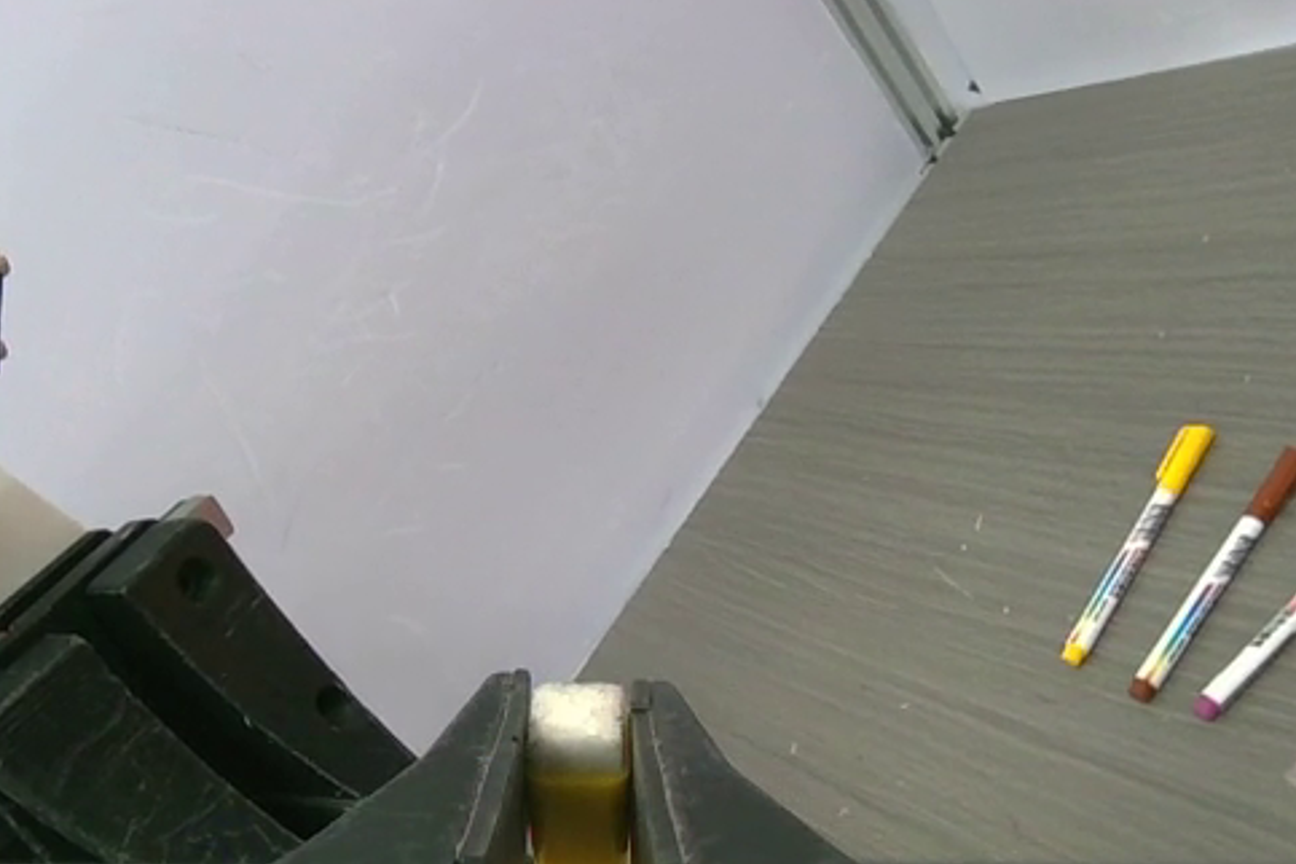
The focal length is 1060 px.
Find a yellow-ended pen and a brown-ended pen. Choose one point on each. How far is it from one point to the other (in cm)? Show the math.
Yellow-ended pen: pixel (1190, 444), depth ≈ 51.3 cm
Brown-ended pen: pixel (1291, 468), depth ≈ 47.1 cm
Offset across the image ≈ 2.8 cm
Depth offset = 51.3 - 47.1 = 4.2 cm
Total distance = sqrt(offset across the image^2 + depth offset^2) = sqrt(2.8^2 + 4.2^2) = 5.0 cm
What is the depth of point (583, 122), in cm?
75.8
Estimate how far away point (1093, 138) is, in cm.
70.8
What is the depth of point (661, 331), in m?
0.831
